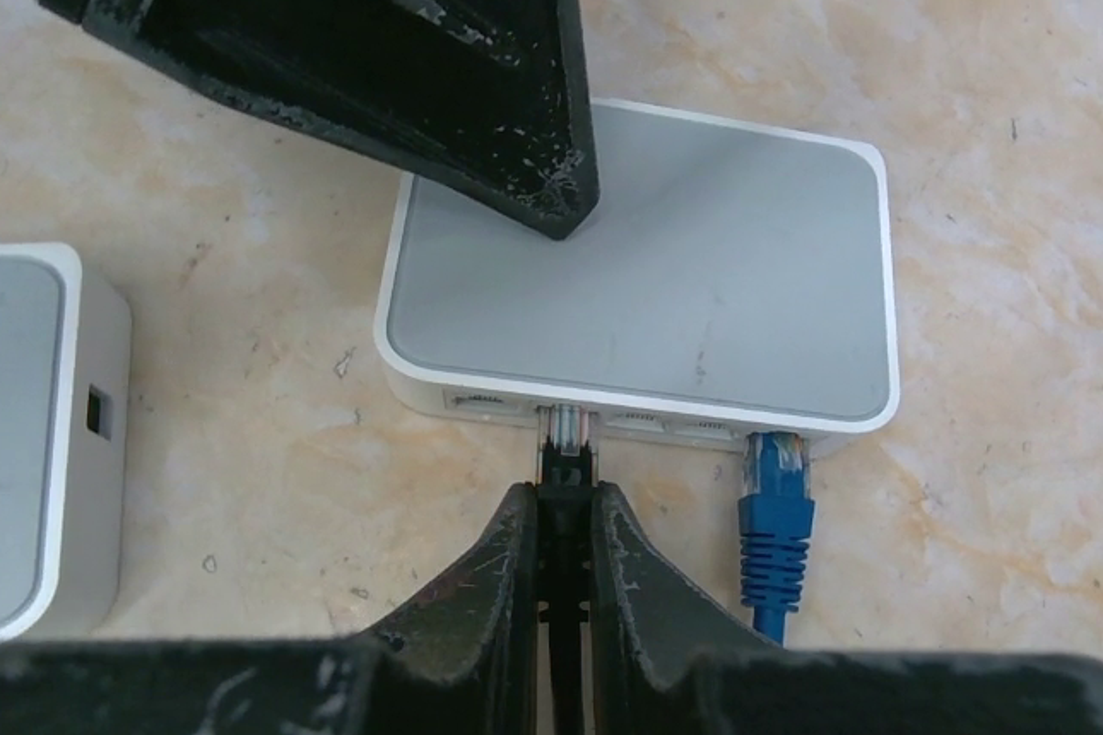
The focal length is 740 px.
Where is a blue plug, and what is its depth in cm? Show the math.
Location: (773, 510)
Endpoints: (741, 537), (809, 537)
Size in the image = 809 - 741 = 68 px
Real size ≈ 1.3 cm
Depth = focal length · real size / size in the image = 740 · 1.3 / 68 = 14.1 cm
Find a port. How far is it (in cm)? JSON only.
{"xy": [98, 404], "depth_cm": 13.3}
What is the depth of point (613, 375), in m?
0.139
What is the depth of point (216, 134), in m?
0.166
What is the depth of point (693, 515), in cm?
15.9
